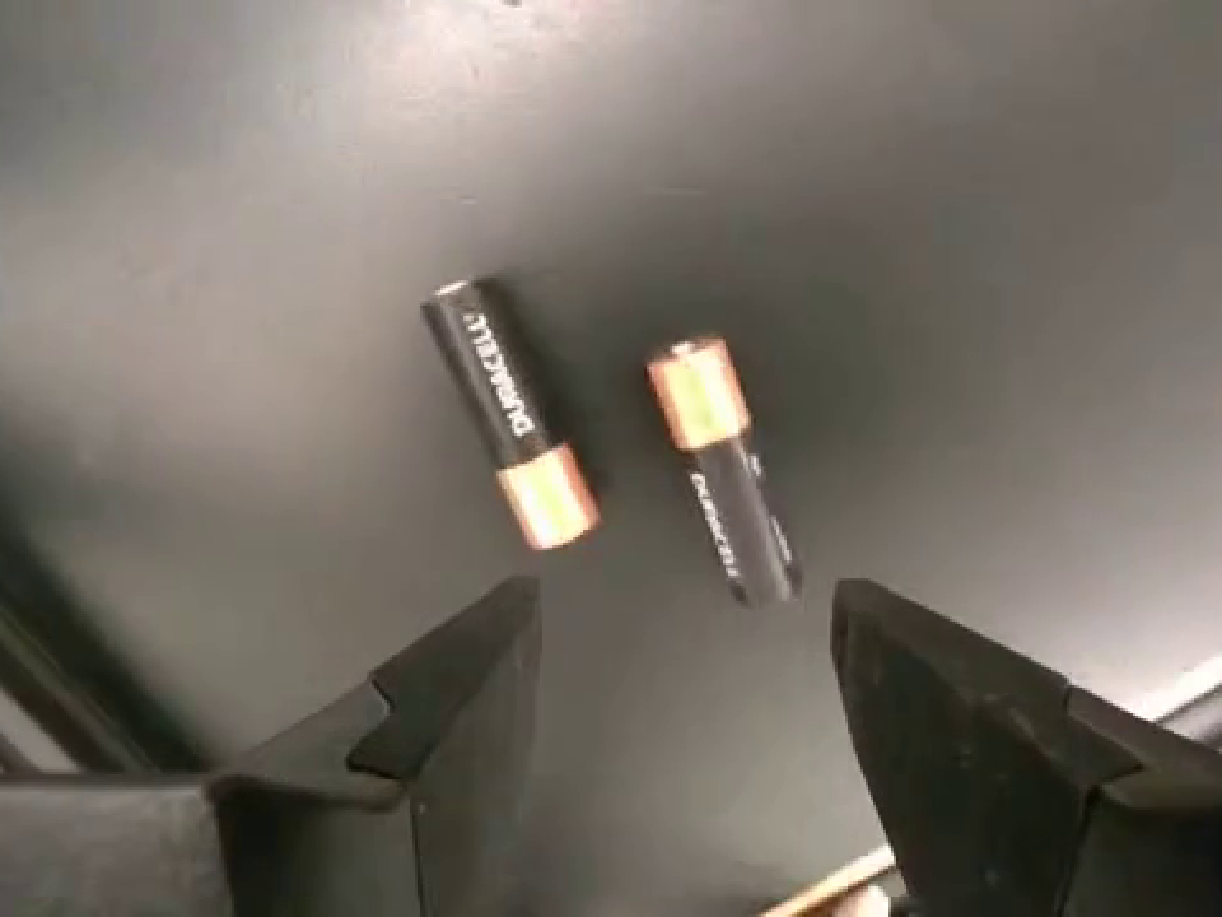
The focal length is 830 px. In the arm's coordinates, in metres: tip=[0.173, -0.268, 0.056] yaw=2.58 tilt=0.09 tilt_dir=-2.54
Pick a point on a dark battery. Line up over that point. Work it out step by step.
Dark battery: at (538, 469)
Where the gripper would land: (651, 477)
Offset right in the image ~ -0.022 m
Offset up in the image ~ 0.004 m
Image right, in the arm's axes = (cos(yaw), sin(yaw)) = (cos(2.58), sin(2.58)) = (-0.846, 0.533)
Image up, in the arm's axes = (-sin(yaw), cos(yaw)) = (-0.533, -0.846)
Move = offset right * image right + offset up * image up = -0.022 * (-0.846, 0.533) + 0.004 * (-0.533, -0.846) = (0.016, -0.015) m
New position = tip + move = (0.173, -0.268) + (0.016, -0.015) = (0.189, -0.283) m
Length of the move = sqrt(0.016**2 + (-0.015)**2) = 0.022 m
Lined up before moving (within 0.02 m)? 0.022 >= 0.02, so no
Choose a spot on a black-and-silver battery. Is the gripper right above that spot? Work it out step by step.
Black-and-silver battery: at (691, 368)
Where the gripper would land: (651, 477)
Offset right in the image ~ 0.006 m
Offset up in the image ~ 0.024 m
Image right, in the arm's axes = (cos(yaw), sin(yaw)) = (cos(2.58), sin(2.58)) = (-0.846, 0.533)
Image up, in the arm's axes = (-sin(yaw), cos(yaw)) = (-0.533, -0.846)
Move = offset right * image right + offset up * image up = 0.006 * (-0.846, 0.533) + 0.024 * (-0.533, -0.846) = (-0.018, -0.017) m
New position = tip + move = (0.173, -0.268) + (-0.018, -0.017) = (0.155, -0.285) m
Length of the move = sqrt((-0.018)**2 + (-0.017)**2) = 0.025 m
Lined up (within 0.02 m)? 0.025 >= 0.02, so no
